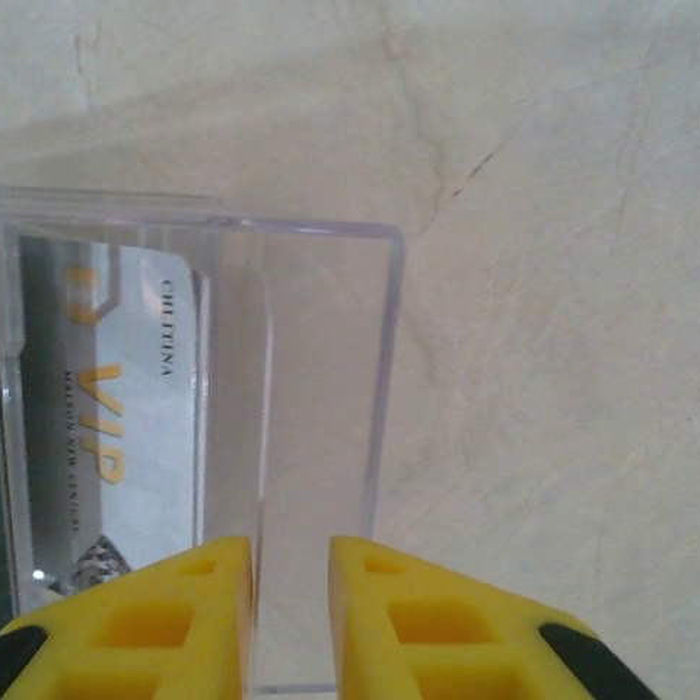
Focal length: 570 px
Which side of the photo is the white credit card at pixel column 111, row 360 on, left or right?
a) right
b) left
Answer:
b
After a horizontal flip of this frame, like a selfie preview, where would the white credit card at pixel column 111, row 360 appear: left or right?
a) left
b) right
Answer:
b
